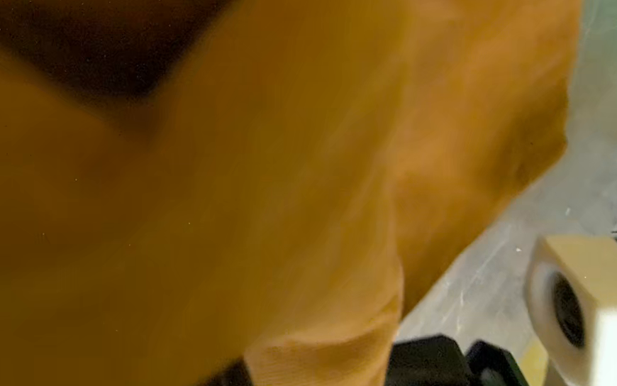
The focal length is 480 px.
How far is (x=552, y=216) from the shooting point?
460mm

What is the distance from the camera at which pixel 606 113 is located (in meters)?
0.405

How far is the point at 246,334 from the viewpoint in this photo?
0.308 feet

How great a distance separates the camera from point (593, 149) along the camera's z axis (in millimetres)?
435

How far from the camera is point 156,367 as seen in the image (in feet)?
0.260

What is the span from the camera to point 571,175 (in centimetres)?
43.1
